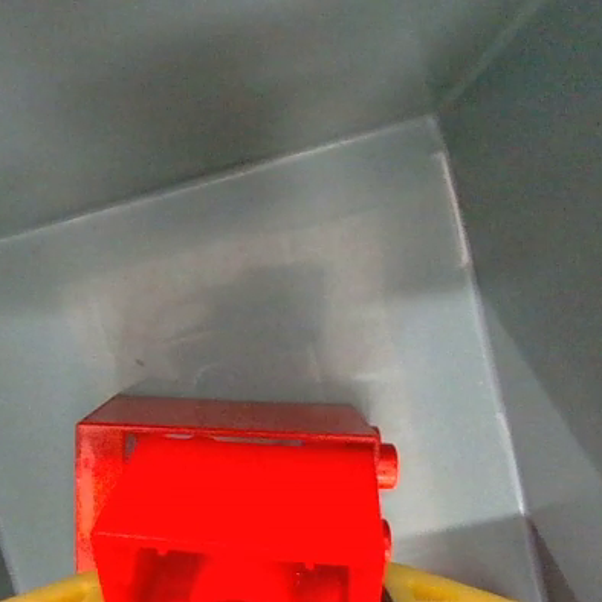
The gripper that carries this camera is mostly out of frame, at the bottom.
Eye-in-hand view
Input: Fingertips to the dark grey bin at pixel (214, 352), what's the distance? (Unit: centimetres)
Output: Looks like 6.6 centimetres.
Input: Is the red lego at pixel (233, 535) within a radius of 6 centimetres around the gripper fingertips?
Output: Yep
